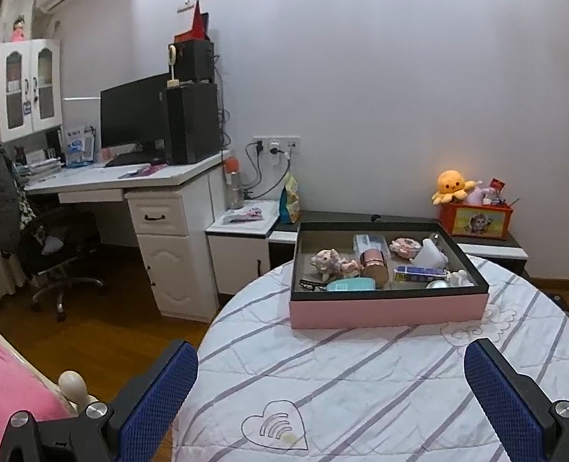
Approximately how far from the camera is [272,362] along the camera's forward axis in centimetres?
36.8

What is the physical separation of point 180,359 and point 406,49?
5.261 ft

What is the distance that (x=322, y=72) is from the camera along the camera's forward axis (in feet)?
4.701

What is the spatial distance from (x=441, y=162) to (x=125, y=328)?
181.5cm

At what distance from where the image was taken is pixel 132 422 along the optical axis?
0.214ft

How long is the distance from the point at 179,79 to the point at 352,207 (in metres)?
1.084

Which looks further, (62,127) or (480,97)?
(62,127)

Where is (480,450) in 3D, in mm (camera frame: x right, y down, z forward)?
(183, 214, 215)

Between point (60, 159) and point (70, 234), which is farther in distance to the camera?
point (60, 159)

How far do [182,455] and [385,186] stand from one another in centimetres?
151.7

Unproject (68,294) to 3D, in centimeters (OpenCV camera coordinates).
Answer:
(-144.1, 38.7, 175.2)

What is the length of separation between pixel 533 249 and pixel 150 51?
2529mm

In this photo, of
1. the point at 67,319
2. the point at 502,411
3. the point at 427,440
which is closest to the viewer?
the point at 502,411

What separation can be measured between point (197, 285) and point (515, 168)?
5.538ft

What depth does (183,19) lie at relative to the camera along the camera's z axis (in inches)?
48.85

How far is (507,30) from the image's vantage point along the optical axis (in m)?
1.072

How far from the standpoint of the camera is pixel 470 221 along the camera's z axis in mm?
1306

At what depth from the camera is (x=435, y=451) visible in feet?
0.751

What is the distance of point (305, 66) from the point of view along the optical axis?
1440 mm

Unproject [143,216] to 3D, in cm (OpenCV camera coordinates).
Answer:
(-63.3, -6.9, 134.1)

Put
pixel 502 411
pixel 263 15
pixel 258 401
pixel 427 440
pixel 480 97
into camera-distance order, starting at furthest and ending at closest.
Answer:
pixel 263 15, pixel 480 97, pixel 258 401, pixel 427 440, pixel 502 411

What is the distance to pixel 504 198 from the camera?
55.26 inches

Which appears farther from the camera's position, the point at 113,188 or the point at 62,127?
the point at 62,127
